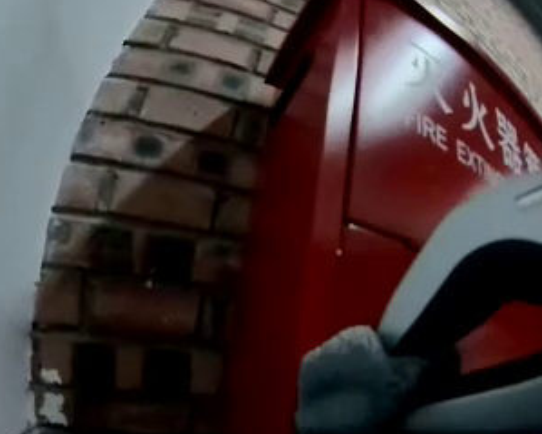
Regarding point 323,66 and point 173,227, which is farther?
point 173,227

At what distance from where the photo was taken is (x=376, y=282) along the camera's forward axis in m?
0.124

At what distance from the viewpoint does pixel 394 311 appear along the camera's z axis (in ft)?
0.326

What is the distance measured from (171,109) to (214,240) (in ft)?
0.561

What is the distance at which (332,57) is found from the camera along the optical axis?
167mm

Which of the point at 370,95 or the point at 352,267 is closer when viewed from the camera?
the point at 352,267

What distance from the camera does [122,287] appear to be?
0.863 feet

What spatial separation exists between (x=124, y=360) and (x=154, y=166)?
0.694 ft

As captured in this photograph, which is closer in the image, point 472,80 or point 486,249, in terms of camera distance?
point 486,249

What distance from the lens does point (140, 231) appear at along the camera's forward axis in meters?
0.286

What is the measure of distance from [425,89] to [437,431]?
0.212 m

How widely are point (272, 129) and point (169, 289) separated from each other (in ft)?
0.660

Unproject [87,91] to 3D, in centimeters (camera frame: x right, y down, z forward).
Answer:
(-20.7, -15.4, 29.8)

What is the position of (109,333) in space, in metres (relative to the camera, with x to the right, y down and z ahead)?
(-0.169, 0.107, 0.245)

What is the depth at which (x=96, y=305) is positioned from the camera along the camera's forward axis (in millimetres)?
250

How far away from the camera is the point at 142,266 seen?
27.5 cm

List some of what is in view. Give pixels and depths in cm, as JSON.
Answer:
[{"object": "brick wall", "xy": [144, 209], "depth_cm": 29.4}, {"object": "small grey cloth", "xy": [354, 378], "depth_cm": 7.7}]

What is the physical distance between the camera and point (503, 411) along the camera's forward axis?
0.053 metres
